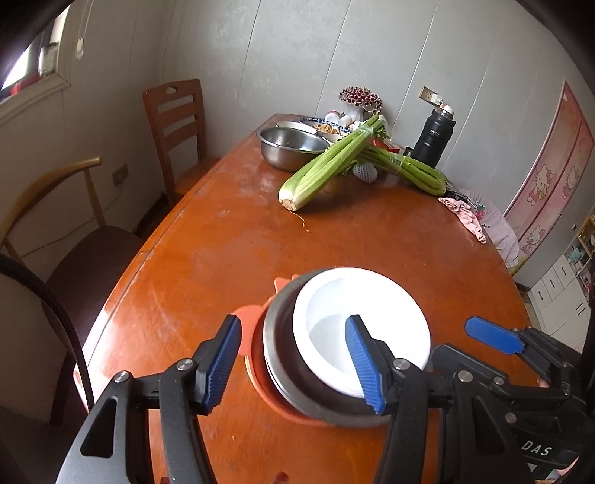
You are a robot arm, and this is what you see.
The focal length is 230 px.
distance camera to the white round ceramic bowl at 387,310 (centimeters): 18.3
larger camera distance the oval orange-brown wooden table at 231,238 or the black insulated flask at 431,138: black insulated flask
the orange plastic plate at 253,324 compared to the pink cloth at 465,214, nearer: orange plastic plate
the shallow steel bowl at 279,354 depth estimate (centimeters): 14.7
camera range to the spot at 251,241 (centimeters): 30.8
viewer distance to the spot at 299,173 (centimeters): 37.4
